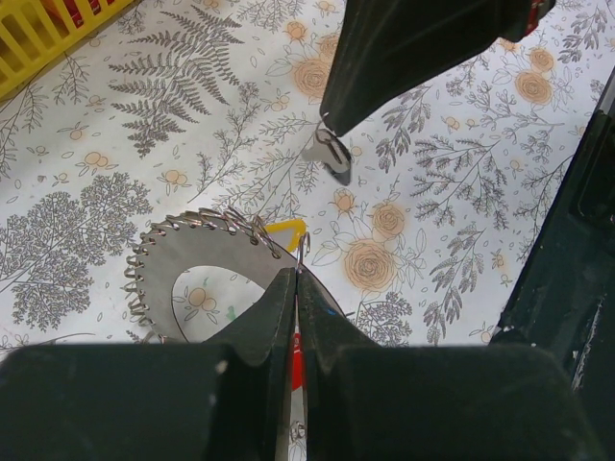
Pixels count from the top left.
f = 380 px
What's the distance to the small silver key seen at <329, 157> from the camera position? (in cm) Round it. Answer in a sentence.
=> From the lens, the small silver key seen at <329, 157> is about 19 centimeters away.
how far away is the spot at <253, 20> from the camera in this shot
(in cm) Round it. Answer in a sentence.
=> The camera is separated from the spot at <253, 20> by 34 centimeters.
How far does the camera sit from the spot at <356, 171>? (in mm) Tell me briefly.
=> The spot at <356, 171> is at a depth of 311 millimeters.
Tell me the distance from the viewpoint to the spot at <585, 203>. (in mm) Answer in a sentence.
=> Along the camera's viewing axis, the spot at <585, 203> is 332 millimeters out.
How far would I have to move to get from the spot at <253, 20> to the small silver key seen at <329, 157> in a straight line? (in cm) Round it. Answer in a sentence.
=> In the real scene, the spot at <253, 20> and the small silver key seen at <329, 157> are separated by 23 centimeters, point to point.
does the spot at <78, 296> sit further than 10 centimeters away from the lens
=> yes
